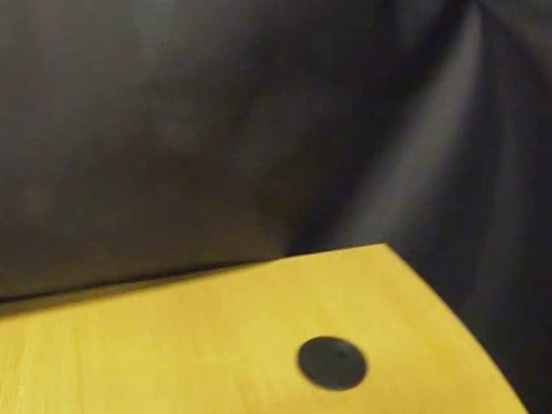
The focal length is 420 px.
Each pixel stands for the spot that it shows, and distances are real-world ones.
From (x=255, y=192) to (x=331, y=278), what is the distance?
0.384ft

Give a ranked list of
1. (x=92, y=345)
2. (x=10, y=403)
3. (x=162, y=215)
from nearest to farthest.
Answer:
(x=10, y=403)
(x=92, y=345)
(x=162, y=215)

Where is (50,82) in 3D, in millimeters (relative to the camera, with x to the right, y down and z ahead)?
(-144, -108, 255)

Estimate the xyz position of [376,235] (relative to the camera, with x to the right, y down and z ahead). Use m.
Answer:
(0.122, 0.031, 0.493)

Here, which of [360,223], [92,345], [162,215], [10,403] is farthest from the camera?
[360,223]

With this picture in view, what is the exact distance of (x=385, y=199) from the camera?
1.569ft

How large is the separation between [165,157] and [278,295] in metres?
0.166

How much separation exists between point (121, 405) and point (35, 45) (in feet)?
0.965

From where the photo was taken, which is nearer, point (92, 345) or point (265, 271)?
point (92, 345)

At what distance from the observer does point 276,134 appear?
1.198 ft

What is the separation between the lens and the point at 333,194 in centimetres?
43.2

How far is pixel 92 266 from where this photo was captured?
32.9cm

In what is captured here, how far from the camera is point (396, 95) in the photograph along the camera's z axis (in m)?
0.434

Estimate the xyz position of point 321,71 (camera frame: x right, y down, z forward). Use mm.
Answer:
(54, -140, 368)

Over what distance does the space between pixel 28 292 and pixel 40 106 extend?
19.1 cm

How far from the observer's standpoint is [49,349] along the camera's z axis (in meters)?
0.271

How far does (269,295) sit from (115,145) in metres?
0.195

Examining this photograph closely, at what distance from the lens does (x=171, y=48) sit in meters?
0.291

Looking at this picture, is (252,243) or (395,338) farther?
(252,243)

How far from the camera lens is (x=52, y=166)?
27.7cm

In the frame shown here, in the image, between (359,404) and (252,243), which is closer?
(359,404)

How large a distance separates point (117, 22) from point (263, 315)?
0.283 metres

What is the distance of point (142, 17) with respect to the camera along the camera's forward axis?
273 mm
